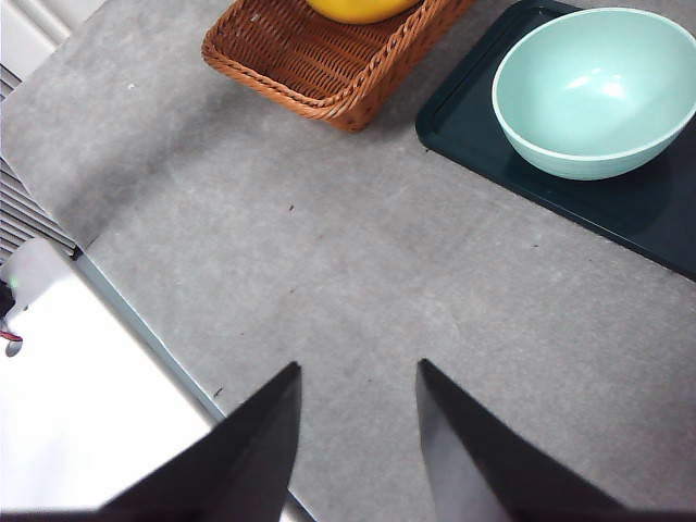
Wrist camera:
Query: Which way, and how far, should the hand shift sideways to be centered on the teal bowl near <593, 92> (centimeters)? Round it. Number only. Use signs: + is right.
Result: 17
Query: i need the depth for the teal bowl near <593, 92>
(in centimeters) Round it. Number only.
Result: 35
Query: I need to know whether the dark rectangular tray near <644, 209> is less than 50 centimeters from the hand's fingertips. (Y/N)
Result: Y.
Query: In the gripper's own coordinates, how far up or down is the teal bowl near <593, 92> from its approach axis (centimeters)? Round it. Number only. Positive means down.
Result: -6
